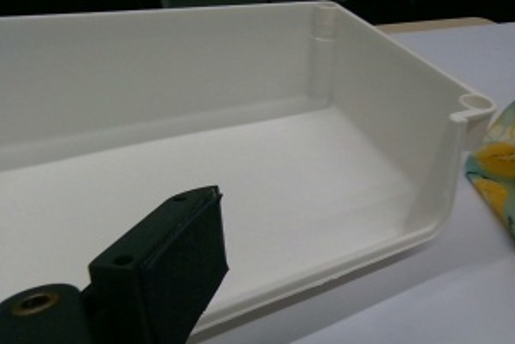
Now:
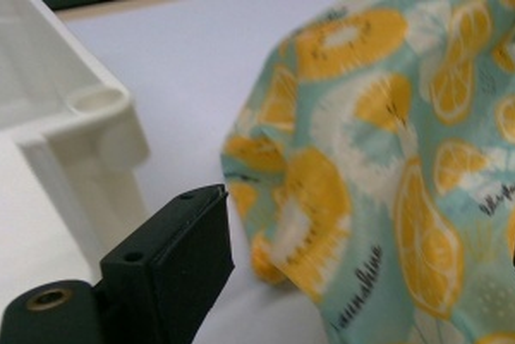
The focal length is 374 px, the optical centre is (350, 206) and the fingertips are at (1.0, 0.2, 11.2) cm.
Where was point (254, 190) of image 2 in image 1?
[501, 186]
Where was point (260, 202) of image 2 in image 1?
[511, 194]
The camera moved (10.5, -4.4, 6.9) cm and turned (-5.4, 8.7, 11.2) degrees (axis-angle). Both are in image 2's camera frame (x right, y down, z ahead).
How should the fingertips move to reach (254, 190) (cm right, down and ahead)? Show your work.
In image 1: (501, 186)
Lens distortion: small
Without the rotation = (501, 186) rotated by (5.4, -8.7, -11.2) degrees = (430, 130)
Disparity in x = 430 - 254 = 176 px
Pixels from centre = 430 - 350 = 80 px
Depth = (focal length * move right - pixels from centre * move ahead) / disparity = (374 * 10.5 - 80 * 6.9) / 176 = (3927 - 552) / 176 = 3375 / 176 = 19.2 cm
Right of the camera = (x - centre x) * depth / focal length = (254 - 350) * 19.2 / 374 = -4.9 cm
Down from the camera = (y - centre y) * depth / focal length = (190 - 206) * 19.2 / 374 = -0.8 cm
From the fingertips = (right, down, depth) - fingertips = (-4.9, -0.8, 19.2) - (1.0, 0.2, 11.2) = (-5.9, -1.0, 8.0) cm
Between the fingers? no
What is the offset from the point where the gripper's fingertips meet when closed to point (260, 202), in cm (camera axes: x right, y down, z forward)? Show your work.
In image 1: (511, 194)
Lens distortion: small
Without the rotation = (511, 194) rotated by (5.4, -8.7, -11.2) degrees = (441, 136)
Disparity in x = 441 - 260 = 181 px
Pixels from centre = 441 - 350 = 91 px
Depth = (focal length * move right - pixels from centre * move ahead) / disparity = (374 * 10.5 - 91 * 6.9) / 181 = (3927 - 627.9) / 181 = 3299.1 / 181 = 18.2 cm
Right of the camera = (x - centre x) * depth / focal length = (260 - 350) * 18.2 / 374 = -4.4 cm
Down from the camera = (y - centre y) * depth / focal length = (202 - 206) * 18.2 / 374 = -0.2 cm
From the fingertips = (right, down, depth) - fingertips = (-4.4, -0.2, 18.2) - (1.0, 0.2, 11.2) = (-5.4, -0.4, 7.0) cm
Between the fingers? no
